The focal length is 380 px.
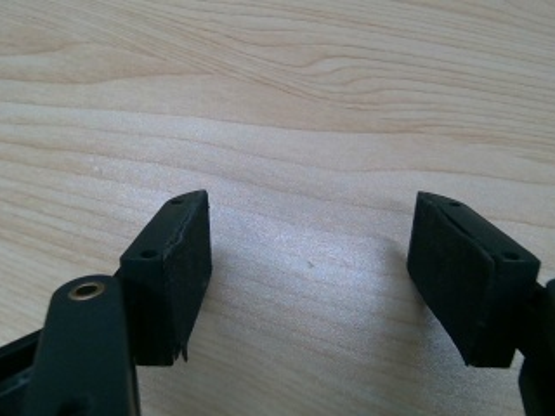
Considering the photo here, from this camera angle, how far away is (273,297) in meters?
0.103

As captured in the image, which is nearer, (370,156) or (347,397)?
(347,397)

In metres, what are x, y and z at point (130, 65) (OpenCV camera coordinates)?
(-0.057, -0.056, 0.148)

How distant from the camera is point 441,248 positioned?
0.080m

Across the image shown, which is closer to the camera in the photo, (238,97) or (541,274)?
(541,274)

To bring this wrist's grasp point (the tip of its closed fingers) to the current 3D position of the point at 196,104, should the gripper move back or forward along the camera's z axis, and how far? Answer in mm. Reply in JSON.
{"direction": "forward", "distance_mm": 25}

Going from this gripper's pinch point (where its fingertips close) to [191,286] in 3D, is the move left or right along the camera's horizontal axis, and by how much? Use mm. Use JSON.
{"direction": "left", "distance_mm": 27}

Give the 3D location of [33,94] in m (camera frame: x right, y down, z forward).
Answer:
(-0.091, -0.042, 0.140)

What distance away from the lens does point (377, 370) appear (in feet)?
0.306

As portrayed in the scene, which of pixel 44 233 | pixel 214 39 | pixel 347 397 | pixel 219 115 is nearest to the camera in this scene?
pixel 347 397

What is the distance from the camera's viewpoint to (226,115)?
0.443 feet

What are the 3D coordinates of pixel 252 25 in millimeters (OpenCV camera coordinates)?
(-11, -78, 160)

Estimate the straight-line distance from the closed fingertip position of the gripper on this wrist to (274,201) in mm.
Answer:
14

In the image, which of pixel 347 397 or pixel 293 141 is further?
pixel 293 141

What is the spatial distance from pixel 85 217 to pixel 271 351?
0.225ft

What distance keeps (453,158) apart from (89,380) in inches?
4.73

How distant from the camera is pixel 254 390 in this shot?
0.299 ft

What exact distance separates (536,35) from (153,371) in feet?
0.629

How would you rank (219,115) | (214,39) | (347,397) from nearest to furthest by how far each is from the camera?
(347,397) → (219,115) → (214,39)

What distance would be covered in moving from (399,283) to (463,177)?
0.145 feet

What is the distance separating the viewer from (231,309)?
0.331 feet

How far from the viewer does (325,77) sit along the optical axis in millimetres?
145

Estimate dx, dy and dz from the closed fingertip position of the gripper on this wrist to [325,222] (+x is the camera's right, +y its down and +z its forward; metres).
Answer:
(0.005, -0.002, 0.001)

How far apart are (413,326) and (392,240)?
2.5 cm

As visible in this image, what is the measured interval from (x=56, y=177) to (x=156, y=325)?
0.262ft

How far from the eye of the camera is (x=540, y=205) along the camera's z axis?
0.117 meters

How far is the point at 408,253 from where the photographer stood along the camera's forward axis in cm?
10.5
